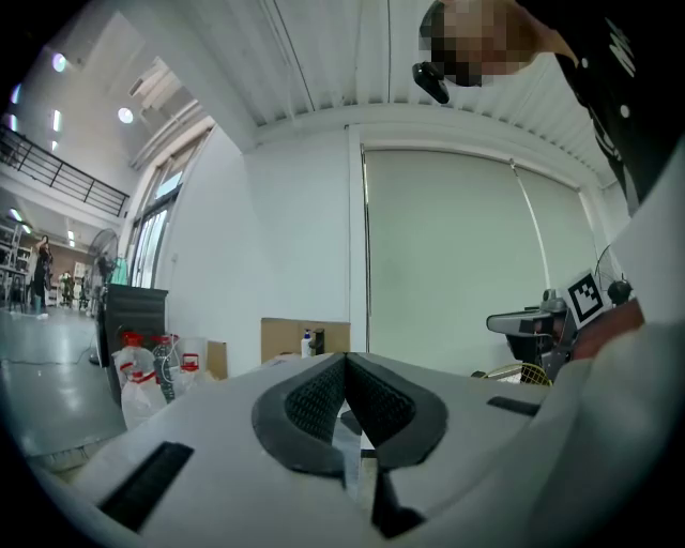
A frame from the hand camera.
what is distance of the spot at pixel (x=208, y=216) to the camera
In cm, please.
129.8 centimeters
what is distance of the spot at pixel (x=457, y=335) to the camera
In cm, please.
98.0 centimeters
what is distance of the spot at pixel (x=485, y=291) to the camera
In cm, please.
99.4 centimeters
